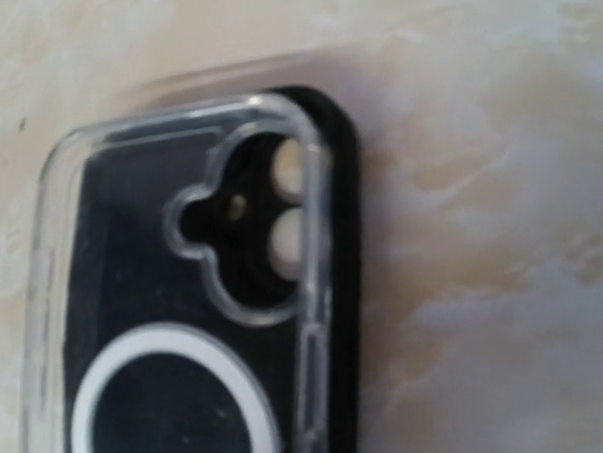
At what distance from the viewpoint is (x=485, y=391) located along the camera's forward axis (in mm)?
99

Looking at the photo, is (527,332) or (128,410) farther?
(128,410)

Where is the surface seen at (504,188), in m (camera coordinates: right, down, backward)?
(0.041, -0.008, -0.103)

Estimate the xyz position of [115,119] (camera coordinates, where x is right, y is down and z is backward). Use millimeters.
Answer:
(-51, -29, -140)

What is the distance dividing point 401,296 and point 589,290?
37 millimetres

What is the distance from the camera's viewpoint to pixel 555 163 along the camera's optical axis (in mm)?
100

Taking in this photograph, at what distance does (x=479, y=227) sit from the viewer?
10.4 cm

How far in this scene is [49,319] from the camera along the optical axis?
0.145 meters

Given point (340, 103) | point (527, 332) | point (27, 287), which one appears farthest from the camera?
point (27, 287)

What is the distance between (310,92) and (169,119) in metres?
0.038

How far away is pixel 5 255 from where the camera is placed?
6.43 inches

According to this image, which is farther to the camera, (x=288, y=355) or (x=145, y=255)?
(x=145, y=255)

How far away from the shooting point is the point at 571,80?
3.95 inches

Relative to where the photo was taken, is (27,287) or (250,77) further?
(27,287)

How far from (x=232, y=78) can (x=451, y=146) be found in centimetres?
6.0

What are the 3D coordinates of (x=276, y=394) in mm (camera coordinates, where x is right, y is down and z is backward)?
(-5, 34, -107)

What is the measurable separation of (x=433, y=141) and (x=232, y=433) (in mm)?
76

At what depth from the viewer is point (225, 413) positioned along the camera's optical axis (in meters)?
0.111

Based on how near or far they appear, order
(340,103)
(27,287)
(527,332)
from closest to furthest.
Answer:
(527,332) < (340,103) < (27,287)

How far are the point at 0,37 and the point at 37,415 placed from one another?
0.472ft

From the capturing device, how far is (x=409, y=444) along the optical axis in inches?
4.08

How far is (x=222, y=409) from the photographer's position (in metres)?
0.111

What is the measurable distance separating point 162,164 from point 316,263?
4.9 cm
